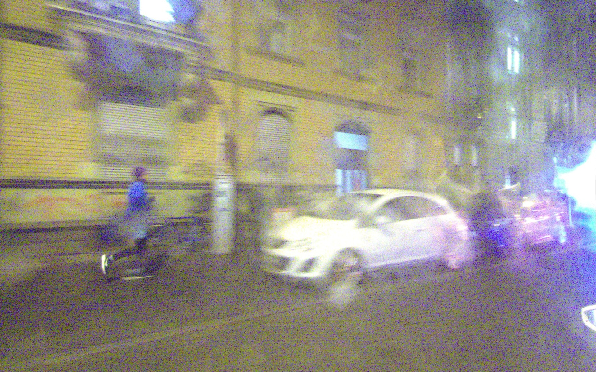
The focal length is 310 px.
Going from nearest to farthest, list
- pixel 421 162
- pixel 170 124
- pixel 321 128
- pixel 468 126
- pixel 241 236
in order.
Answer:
pixel 170 124, pixel 241 236, pixel 321 128, pixel 421 162, pixel 468 126

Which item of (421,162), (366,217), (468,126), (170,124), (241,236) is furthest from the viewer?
(468,126)

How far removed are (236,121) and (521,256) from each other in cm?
737

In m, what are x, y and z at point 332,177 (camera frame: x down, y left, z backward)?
(-0.31, -1.00, -9.36)

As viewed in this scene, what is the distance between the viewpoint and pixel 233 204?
7.61m

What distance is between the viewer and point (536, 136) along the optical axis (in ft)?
52.1

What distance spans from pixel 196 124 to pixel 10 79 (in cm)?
327

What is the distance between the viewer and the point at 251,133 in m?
8.02

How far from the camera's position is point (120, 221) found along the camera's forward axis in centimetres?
472

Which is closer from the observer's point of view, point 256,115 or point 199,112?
point 199,112

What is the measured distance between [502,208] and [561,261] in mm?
1478

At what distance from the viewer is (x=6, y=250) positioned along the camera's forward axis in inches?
213

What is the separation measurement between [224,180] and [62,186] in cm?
305

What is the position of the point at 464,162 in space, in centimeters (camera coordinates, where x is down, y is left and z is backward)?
(-107, -703, -1311)

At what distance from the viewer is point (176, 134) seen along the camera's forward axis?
6.95m

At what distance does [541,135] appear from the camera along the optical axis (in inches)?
635

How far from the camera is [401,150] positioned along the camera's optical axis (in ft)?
36.0

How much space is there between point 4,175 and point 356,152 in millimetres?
8608

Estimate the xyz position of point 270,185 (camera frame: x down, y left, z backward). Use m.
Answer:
(-0.08, 0.81, -8.19)

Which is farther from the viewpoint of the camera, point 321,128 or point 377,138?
point 377,138

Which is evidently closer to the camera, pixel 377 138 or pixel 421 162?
pixel 377 138

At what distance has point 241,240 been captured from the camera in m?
7.78

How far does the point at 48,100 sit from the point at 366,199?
617 cm
